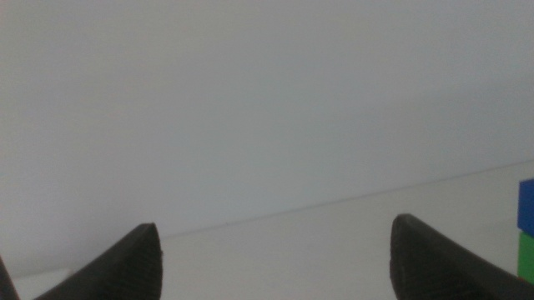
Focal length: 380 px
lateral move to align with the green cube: 23.9 centimeters to the right
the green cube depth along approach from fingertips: 19.2 centimeters
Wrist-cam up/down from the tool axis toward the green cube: Down
